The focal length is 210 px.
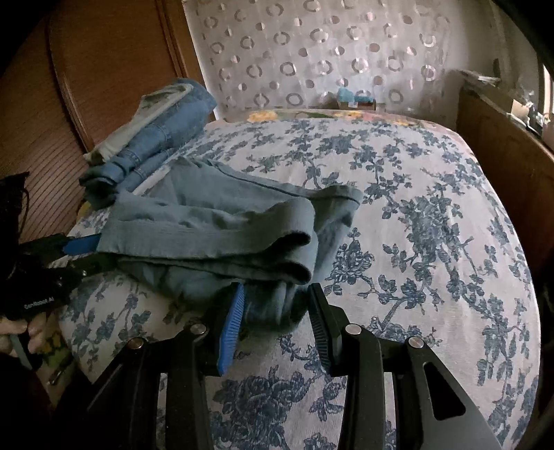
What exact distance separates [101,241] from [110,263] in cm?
2.4

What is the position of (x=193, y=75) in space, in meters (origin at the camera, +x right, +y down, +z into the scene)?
(-0.776, -1.530, 1.489)

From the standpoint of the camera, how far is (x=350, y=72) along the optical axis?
132.1 cm

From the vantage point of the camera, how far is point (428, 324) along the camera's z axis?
0.337ft

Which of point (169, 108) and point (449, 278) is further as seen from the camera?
point (169, 108)

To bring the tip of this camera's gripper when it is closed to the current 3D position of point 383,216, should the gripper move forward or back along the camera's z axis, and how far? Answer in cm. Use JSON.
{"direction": "forward", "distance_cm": 4.0}

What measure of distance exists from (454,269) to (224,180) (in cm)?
23.3

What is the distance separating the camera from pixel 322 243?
0.147 m

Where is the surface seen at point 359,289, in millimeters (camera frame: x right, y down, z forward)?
(55, 34, 131)

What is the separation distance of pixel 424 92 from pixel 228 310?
204.5 cm

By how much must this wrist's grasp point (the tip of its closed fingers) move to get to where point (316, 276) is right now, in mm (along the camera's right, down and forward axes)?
(25, -11, 8)

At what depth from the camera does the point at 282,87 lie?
1.610m

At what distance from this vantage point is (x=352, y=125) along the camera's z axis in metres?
0.310

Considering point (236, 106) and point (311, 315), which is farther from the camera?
point (236, 106)

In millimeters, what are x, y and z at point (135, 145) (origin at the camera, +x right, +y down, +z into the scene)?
(-220, -144, 261)

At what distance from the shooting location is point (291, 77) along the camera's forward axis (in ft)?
4.956

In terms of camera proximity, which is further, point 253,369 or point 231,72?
point 231,72

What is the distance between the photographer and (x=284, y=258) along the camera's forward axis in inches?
4.57

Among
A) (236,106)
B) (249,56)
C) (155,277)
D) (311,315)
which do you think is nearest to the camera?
(311,315)

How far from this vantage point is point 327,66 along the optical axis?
1346 mm

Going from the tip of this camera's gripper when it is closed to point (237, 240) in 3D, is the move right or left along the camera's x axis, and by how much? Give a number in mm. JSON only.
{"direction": "left", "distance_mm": 25}

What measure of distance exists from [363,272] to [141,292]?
0.181 m

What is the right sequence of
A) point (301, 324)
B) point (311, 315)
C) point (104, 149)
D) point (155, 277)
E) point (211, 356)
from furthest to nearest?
point (104, 149) → point (155, 277) → point (301, 324) → point (311, 315) → point (211, 356)

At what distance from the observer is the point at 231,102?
1858 millimetres

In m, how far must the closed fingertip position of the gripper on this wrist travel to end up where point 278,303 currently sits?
0.013

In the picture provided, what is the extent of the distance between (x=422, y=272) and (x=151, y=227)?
0.211 meters

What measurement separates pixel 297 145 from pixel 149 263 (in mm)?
238
